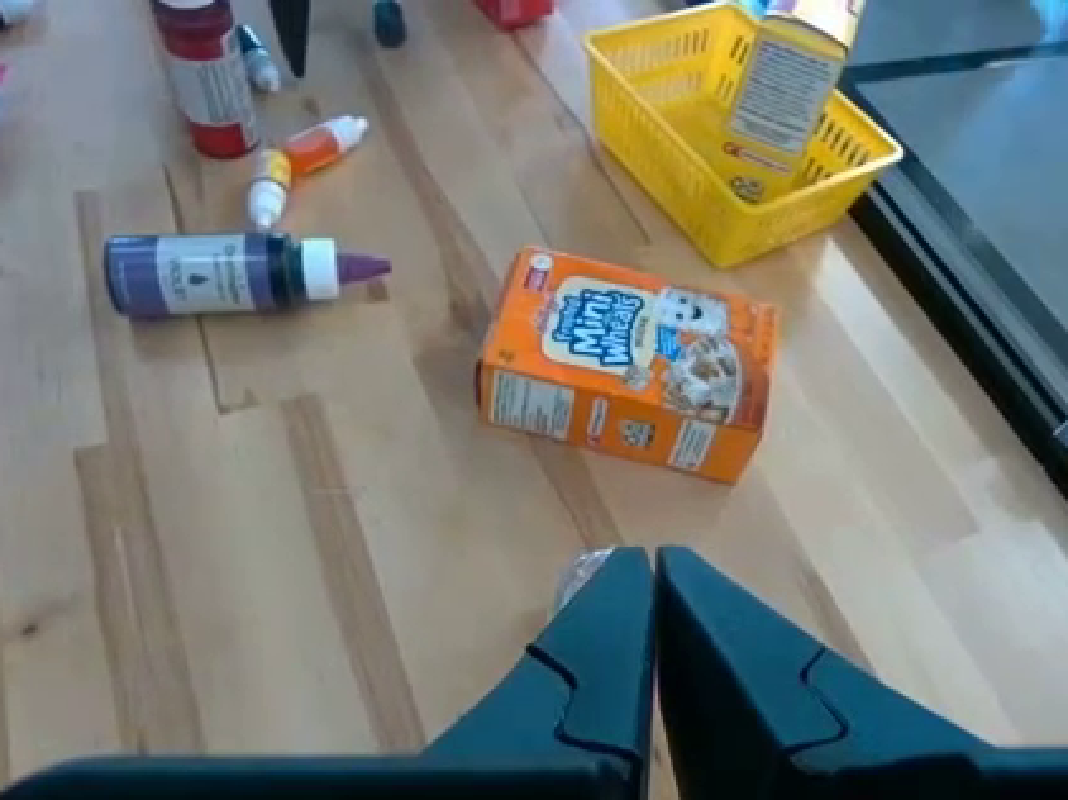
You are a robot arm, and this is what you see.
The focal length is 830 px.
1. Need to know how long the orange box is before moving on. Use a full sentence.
The physical length of the orange box comes to roughly 119 millimeters.
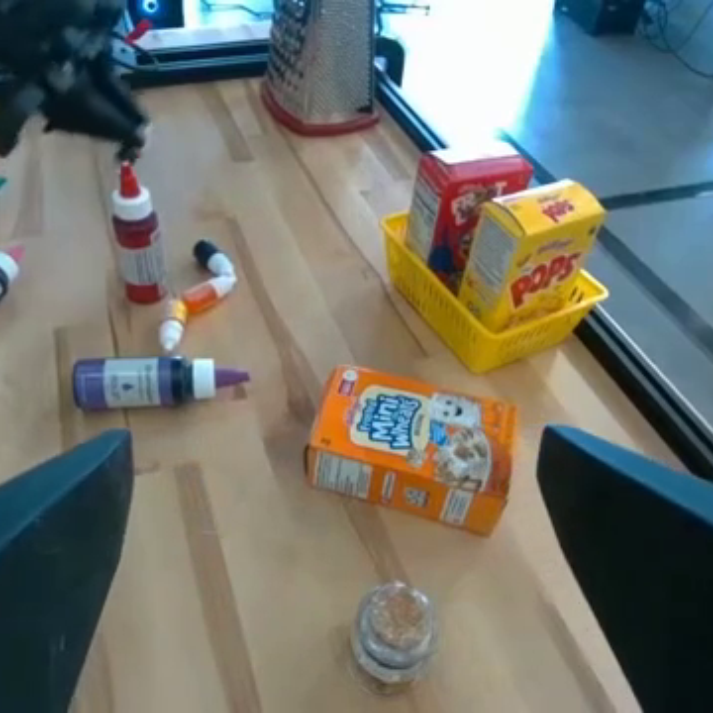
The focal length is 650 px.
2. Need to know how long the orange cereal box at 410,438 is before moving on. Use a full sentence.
The physical length of the orange cereal box at 410,438 comes to roughly 119 millimeters.
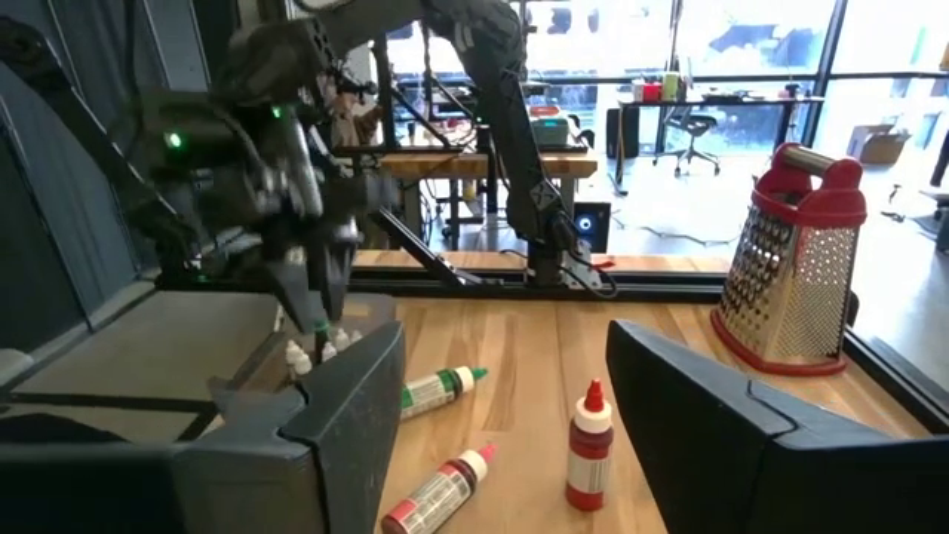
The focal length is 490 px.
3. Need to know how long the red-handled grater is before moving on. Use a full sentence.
The physical length of the red-handled grater comes to roughly 256 millimeters.
